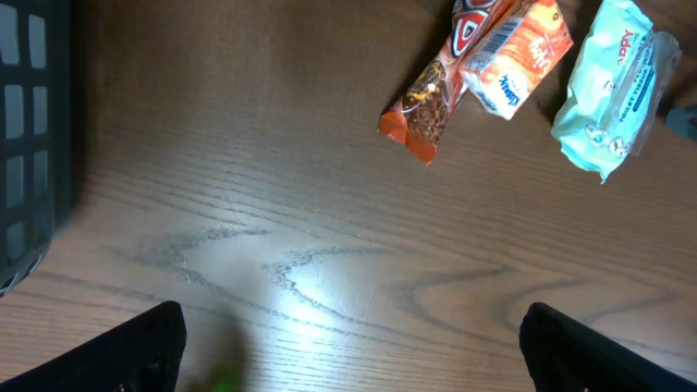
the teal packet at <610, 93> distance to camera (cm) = 25.5
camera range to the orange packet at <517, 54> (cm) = 23.3
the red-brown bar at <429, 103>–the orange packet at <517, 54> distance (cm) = 6.5
